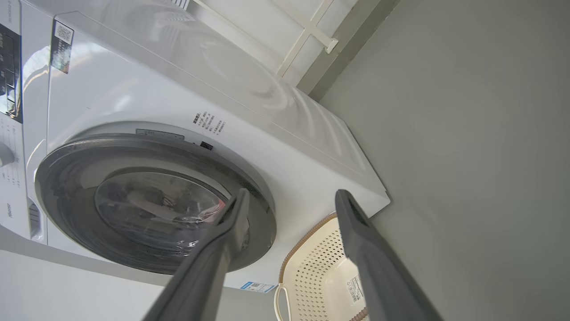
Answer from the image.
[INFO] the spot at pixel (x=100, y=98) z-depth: 33.2 cm
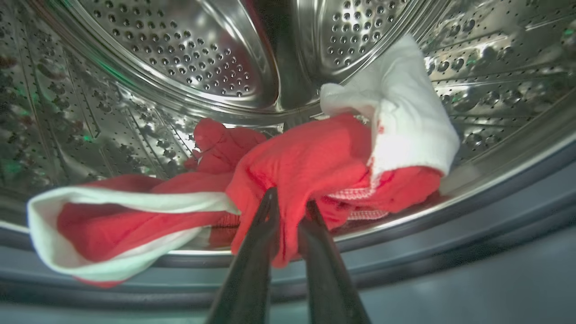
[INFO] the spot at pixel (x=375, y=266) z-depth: 13.0 cm
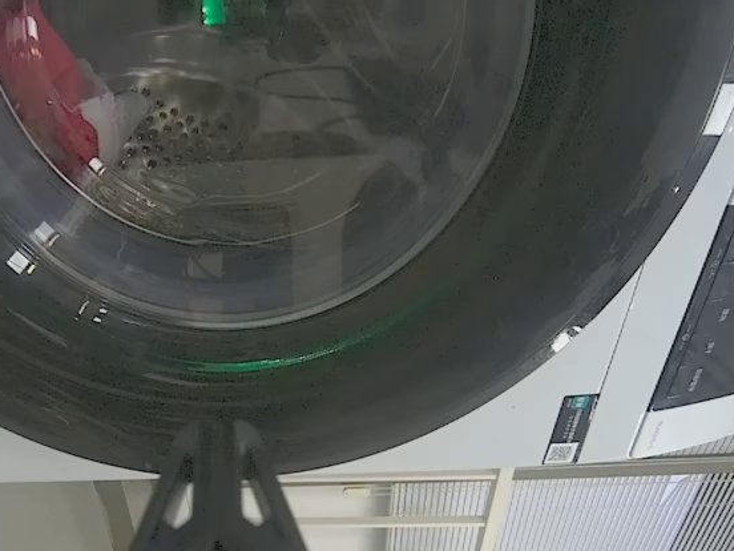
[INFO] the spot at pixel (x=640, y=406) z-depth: 50.2 cm
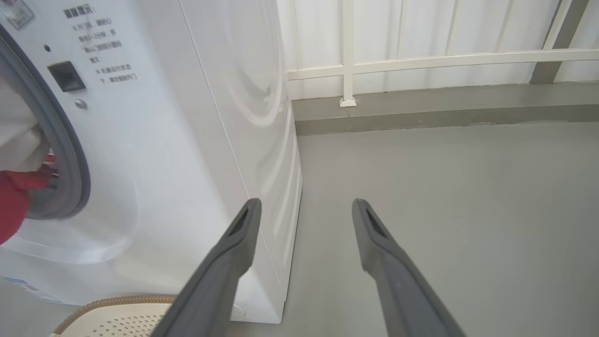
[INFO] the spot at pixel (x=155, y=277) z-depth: 34.6 cm
